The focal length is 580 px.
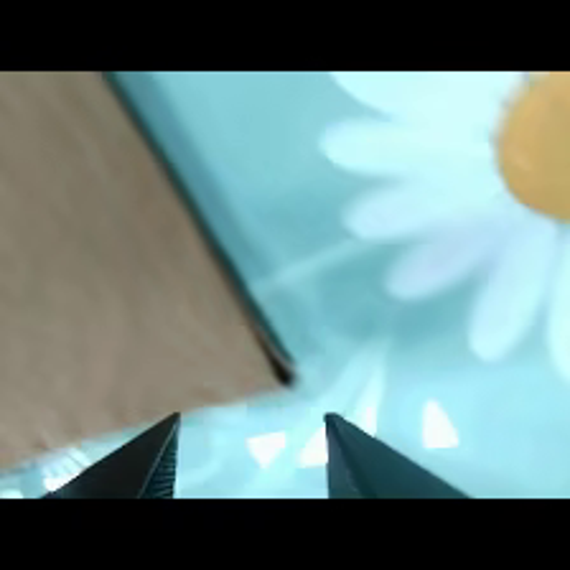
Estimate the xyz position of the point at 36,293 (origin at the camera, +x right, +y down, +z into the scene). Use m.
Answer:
(-0.096, -0.010, 0.267)

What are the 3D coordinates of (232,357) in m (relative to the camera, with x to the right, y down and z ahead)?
(-0.006, 0.016, 0.224)

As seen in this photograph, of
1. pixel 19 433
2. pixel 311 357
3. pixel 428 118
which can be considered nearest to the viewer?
pixel 428 118

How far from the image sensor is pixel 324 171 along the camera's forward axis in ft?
0.529

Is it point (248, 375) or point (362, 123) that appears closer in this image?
point (362, 123)

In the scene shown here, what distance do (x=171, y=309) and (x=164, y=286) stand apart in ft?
0.034

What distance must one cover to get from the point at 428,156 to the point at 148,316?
132 mm

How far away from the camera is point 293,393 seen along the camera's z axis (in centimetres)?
21.8

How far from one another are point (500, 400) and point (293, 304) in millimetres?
69

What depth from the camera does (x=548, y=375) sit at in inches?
6.30

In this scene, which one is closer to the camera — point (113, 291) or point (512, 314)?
point (512, 314)

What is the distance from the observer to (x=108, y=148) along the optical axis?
19.8 cm

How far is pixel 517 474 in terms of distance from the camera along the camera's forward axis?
185mm

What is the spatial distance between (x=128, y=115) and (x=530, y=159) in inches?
4.66

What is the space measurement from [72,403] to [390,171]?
0.218 meters

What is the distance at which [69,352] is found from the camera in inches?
11.02

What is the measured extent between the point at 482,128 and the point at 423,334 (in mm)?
63

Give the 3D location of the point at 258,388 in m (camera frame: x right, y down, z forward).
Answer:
(0.004, 0.028, 0.227)

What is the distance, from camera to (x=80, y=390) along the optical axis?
29.4 centimetres

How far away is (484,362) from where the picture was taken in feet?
0.552

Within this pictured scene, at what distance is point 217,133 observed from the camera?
0.565ft

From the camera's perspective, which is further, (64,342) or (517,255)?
(64,342)

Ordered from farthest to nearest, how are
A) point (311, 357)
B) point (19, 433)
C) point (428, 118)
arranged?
1. point (19, 433)
2. point (311, 357)
3. point (428, 118)
